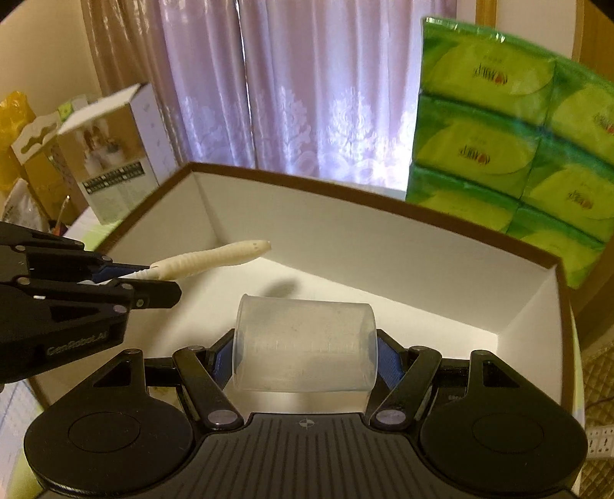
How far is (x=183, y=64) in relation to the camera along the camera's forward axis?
40.23 inches

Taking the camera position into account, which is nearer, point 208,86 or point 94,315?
point 94,315

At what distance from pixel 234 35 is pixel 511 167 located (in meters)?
1.172

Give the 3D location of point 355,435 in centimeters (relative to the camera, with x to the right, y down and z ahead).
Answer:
(1.0, 3.5, 5.2)

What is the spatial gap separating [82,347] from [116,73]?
74.20 inches

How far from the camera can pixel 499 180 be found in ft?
0.784

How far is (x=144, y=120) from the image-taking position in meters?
0.328

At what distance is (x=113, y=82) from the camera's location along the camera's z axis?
1167mm

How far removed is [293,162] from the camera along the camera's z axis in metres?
1.333

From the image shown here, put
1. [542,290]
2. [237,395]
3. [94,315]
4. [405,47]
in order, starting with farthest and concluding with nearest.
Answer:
[405,47]
[237,395]
[542,290]
[94,315]

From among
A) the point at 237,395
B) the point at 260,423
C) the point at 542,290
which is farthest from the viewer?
the point at 237,395

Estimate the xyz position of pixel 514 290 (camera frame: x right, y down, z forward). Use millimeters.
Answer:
(169, 20, 188)

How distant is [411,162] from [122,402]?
321 millimetres

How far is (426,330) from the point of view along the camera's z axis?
251 millimetres

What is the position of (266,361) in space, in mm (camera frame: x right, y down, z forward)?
(-17, 42, 120)

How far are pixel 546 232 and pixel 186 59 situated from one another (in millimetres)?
1461

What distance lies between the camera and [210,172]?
0.257 metres

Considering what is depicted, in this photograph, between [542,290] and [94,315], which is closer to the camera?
[94,315]

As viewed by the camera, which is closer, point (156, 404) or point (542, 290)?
point (156, 404)

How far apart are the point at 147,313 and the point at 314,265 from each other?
0.181m

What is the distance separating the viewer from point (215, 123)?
1.249 meters

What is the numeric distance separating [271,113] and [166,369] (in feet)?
4.231

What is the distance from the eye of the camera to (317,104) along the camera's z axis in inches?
43.82
